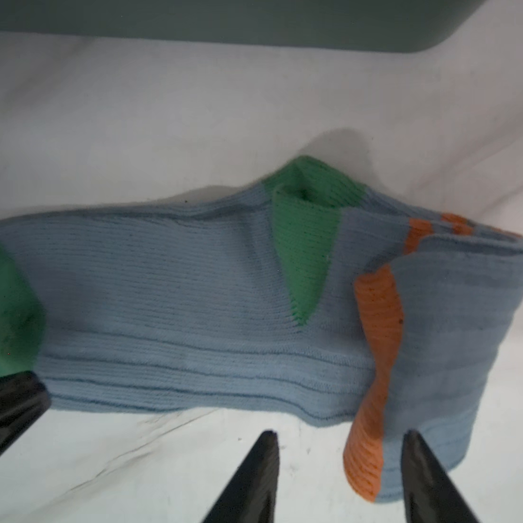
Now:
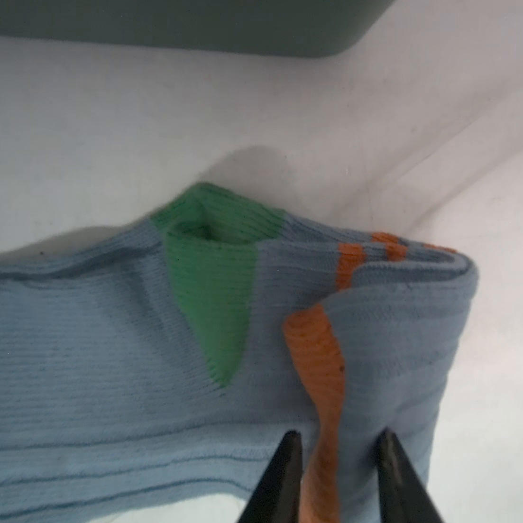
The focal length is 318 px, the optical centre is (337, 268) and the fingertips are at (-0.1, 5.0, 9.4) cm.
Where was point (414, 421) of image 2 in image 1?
[460, 384]
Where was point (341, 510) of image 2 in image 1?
[384, 439]
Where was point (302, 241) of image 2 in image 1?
[378, 212]
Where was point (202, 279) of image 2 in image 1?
[294, 233]
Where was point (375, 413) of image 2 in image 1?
[424, 360]
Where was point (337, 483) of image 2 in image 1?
[384, 416]
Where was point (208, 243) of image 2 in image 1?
[305, 203]
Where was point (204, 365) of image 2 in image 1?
[288, 304]
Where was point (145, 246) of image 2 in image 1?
[255, 204]
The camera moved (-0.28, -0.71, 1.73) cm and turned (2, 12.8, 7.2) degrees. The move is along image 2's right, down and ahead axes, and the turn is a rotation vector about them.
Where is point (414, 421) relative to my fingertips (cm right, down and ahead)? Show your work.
Same point in image 1: (460, 384)
Lens distortion: small
Without the rotation = (460, 384) rotated by (-2, -12.8, -7.2) degrees = (398, 378)
Disparity in y = 378 - 421 = -43 px
Pixels from centre = 378 - 268 = 110 px
Depth = (focal length × move down - pixels from centre × move ahead) / disparity = (318 × (-0.71) - 110 × 1.73) / (-43) = (-225.78 - 190.3) / (-43) = -416.08 / (-43) = 9.7 cm
Right of the camera ≈ 2.3 cm
Down from the camera ≈ 4.4 cm
Offset = (right, down, depth) - fingertips = (2.3, 4.4, 9.7) - (-0.1, 5.0, 9.4) = (2.4, -0.6, 0.3) cm
Would closing now pinch that exact spot? maybe
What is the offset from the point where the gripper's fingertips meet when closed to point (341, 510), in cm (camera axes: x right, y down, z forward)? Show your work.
Same point in image 1: (384, 439)
Lens distortion: small
Without the rotation = (384, 439) rotated by (-2, -12.8, -7.2) degrees = (335, 448)
Disparity in y = 448 - 510 = -62 px
Pixels from centre = 448 - 268 = 180 px
Depth = (focal length × move down - pixels from centre × move ahead) / disparity = (318 × (-0.71) - 180 × 1.73) / (-62) = (-225.78 - 311.4) / (-62) = -537.18 / (-62) = 8.7 cm
Right of the camera ≈ 0.1 cm
Down from the camera ≈ 6.2 cm
Offset = (right, down, depth) - fingertips = (0.1, 6.2, 8.7) - (-0.1, 5.0, 9.4) = (0.2, 1.2, -0.7) cm
Would closing now pinch that exact spot? yes
